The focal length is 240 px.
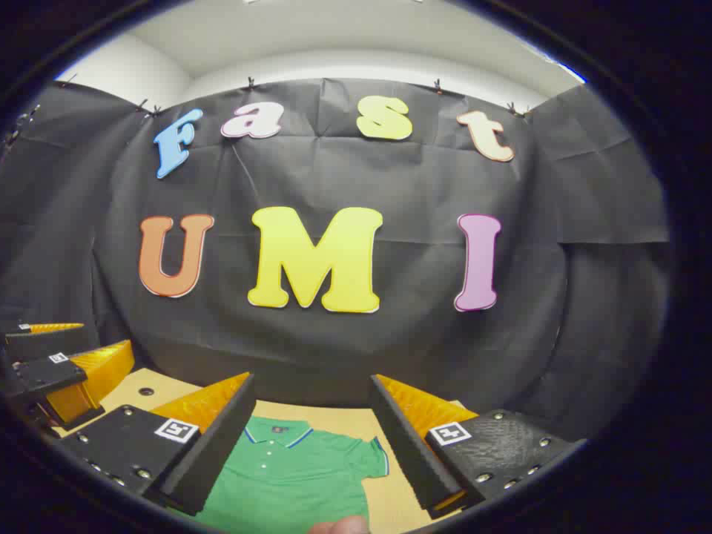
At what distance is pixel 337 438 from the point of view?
43.5cm

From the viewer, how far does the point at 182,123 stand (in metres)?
0.61

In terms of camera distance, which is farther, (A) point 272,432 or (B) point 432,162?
(B) point 432,162

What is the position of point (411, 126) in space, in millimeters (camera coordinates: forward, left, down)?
(702, -228, -569)

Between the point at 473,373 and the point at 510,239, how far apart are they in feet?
1.59

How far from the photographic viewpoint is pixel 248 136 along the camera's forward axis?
0.63 metres

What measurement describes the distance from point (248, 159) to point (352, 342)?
0.69 metres

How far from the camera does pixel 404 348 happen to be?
60.1cm

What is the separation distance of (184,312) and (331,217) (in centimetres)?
54.1

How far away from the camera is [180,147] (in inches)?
23.93

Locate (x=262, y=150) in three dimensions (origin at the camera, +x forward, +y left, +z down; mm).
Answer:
(629, 280, -429)

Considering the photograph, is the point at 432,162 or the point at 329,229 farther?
the point at 432,162

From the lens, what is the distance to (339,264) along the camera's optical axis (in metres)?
0.61

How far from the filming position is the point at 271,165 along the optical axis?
630 millimetres

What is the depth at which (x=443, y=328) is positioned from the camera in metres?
0.61

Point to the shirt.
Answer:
[291, 475]

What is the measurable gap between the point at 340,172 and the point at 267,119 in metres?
0.38
